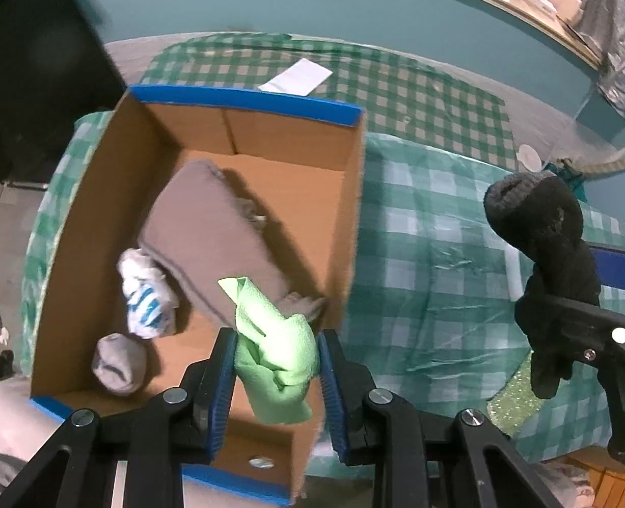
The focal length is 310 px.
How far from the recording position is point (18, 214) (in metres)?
0.98

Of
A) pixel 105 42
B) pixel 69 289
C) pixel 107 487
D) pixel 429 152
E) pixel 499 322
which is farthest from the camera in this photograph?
pixel 105 42

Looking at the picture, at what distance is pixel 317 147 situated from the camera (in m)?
0.30

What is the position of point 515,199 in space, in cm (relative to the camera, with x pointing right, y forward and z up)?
(7.4, 9.5, 1.9)

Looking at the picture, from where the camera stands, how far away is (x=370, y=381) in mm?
88

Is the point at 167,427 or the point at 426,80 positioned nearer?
the point at 167,427

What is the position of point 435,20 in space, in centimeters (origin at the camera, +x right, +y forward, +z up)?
(36.3, 63.4, 63.6)

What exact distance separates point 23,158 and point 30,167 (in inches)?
3.32

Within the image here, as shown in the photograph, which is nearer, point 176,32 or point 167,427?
point 167,427

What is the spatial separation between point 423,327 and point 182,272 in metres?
0.25

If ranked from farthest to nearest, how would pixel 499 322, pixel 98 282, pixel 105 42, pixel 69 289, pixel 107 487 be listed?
pixel 105 42, pixel 499 322, pixel 98 282, pixel 69 289, pixel 107 487

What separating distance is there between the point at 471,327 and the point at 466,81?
2.871ft

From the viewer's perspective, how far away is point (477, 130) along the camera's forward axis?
31.21 inches

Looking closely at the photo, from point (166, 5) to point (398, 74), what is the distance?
2.398ft

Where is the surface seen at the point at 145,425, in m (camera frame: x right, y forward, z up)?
(-0.039, 0.060, -0.042)

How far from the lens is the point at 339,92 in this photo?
2.506 feet

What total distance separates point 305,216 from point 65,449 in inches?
11.68

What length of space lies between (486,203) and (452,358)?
0.25 meters

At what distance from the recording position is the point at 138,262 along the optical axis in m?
0.27

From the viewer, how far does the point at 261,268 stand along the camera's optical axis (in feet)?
0.76

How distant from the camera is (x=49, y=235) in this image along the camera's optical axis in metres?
0.29

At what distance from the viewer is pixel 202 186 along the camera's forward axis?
0.26m

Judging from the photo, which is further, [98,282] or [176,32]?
[176,32]
